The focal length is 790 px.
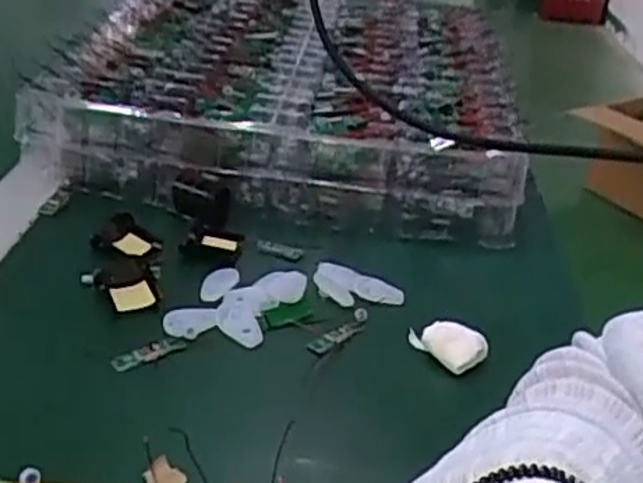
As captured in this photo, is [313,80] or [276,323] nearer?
[276,323]

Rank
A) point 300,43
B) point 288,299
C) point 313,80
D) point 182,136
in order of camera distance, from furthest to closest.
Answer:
1. point 300,43
2. point 313,80
3. point 182,136
4. point 288,299

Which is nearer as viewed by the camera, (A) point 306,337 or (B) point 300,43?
(A) point 306,337

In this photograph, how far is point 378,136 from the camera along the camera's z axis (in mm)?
621

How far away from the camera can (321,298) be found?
1.739 ft

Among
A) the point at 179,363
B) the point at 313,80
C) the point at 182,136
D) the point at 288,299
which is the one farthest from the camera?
the point at 313,80

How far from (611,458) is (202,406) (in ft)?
0.772

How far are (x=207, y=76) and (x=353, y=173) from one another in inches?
7.04

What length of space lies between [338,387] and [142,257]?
7.13 inches

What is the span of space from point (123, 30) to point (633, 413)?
2.110 ft

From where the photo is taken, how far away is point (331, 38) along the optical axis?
91.1cm

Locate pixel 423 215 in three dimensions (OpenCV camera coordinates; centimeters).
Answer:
(8.1, -2.0, 62.4)

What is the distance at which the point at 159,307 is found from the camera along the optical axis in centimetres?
50.1

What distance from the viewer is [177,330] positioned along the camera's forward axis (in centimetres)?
48.4

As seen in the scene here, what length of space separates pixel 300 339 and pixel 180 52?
39.4 centimetres

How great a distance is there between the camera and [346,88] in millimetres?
738

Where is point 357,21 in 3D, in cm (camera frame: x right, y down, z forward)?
(4.5, -27.2, 97.5)

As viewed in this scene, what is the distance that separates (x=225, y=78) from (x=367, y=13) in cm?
34.5

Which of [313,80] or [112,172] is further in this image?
[313,80]

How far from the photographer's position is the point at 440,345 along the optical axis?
477 millimetres

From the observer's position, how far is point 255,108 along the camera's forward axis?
0.660m

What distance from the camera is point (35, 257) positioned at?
0.541 meters

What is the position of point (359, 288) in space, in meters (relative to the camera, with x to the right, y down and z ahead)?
(0.026, 0.032, 0.543)
